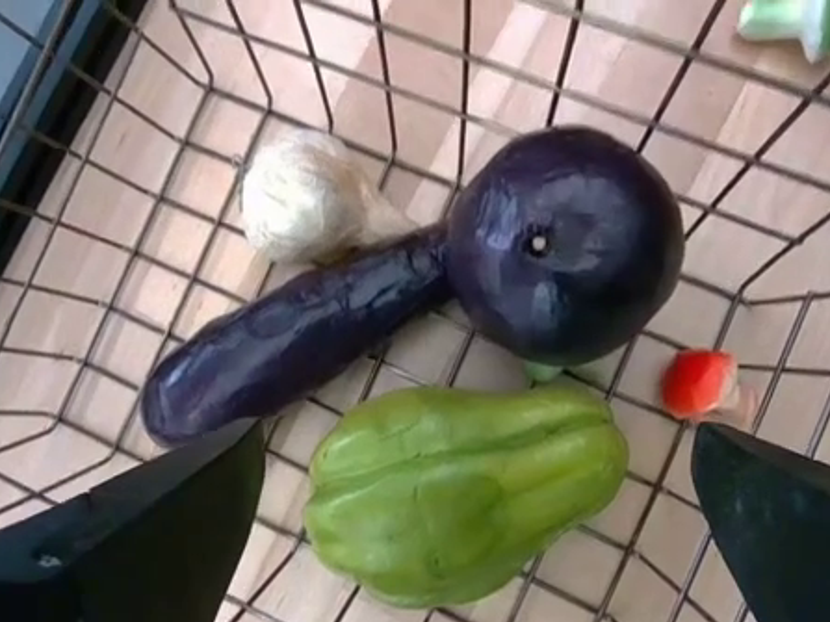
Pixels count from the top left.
Q: Would a leftward swipe starting at the green squash, as seen by the camera, head toward the whitish garlic?
a) no
b) yes
A: b
Q: To push the whitish garlic toward the green squash, should I put my hand on the left or right side of the whitish garlic, as seen from the camera?
a) right
b) left
A: b
Q: If this photo were printed on thin paper and viewed from the front, which side would the eggplant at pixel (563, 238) be on, left or right?
a) left
b) right
A: b
